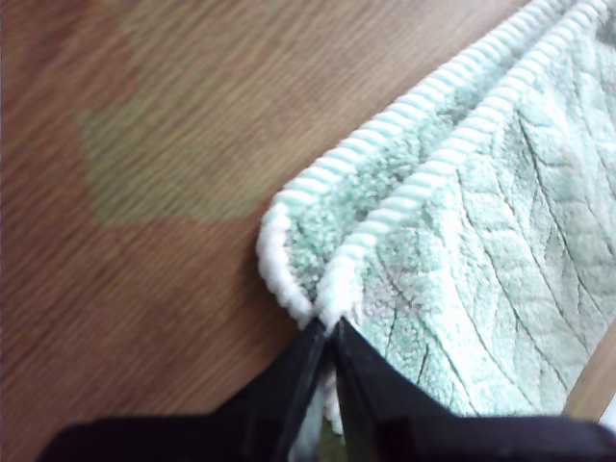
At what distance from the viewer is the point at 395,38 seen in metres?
0.158

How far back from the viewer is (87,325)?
115 millimetres

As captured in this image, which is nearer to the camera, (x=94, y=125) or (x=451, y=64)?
(x=94, y=125)

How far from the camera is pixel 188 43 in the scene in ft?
0.410

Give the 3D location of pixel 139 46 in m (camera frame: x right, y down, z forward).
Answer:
(-0.048, -0.052, 0.119)

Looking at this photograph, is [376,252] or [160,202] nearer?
[160,202]

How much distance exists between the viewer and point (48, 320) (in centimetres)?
11.1

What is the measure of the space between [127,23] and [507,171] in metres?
0.140

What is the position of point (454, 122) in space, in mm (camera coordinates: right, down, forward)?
(52, -42, 162)

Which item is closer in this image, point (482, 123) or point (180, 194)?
point (180, 194)

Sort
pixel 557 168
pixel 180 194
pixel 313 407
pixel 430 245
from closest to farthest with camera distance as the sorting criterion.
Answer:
pixel 313 407
pixel 180 194
pixel 430 245
pixel 557 168

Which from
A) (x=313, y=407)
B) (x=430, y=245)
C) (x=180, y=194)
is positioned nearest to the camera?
(x=313, y=407)

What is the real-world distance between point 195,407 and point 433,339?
8.1cm

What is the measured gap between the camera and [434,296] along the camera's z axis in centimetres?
15.1

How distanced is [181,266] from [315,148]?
57mm

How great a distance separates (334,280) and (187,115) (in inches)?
2.56

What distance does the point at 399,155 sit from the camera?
15.2 centimetres

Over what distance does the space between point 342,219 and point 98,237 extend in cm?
7.2

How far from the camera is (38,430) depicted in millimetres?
110

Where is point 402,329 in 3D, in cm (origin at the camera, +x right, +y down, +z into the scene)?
(3.0, 3.1, 14.6)

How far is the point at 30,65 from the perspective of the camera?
0.354ft

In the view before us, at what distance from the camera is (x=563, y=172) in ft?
0.602

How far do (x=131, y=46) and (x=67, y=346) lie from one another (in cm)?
8.1
